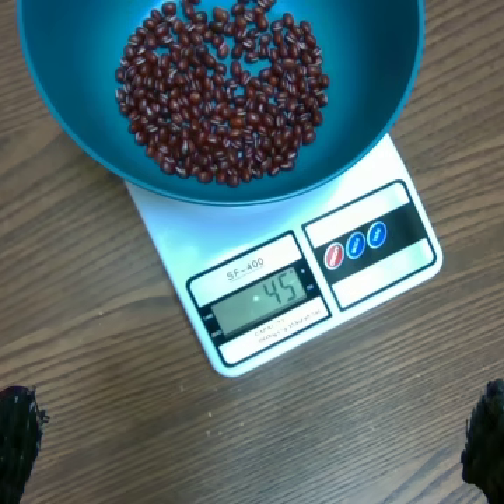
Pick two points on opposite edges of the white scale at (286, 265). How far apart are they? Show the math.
Actual size ≈ 15.0 cm
Edge pixels: (174, 284), (408, 176)
Size in the image = √((408 − 174)² + (284 − 176)²) = 258 px
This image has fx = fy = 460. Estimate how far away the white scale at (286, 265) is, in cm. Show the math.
Depth = focal length × actual size / size in the image = 460 × 15.0 / 258 = 26.7 cm
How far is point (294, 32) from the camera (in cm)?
25.1
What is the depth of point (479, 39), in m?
0.308
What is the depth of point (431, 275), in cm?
27.3
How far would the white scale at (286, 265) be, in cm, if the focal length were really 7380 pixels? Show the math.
Depth = focal length × actual size / size in the image = 7380 × 15.0 / 258 = 429.1 cm
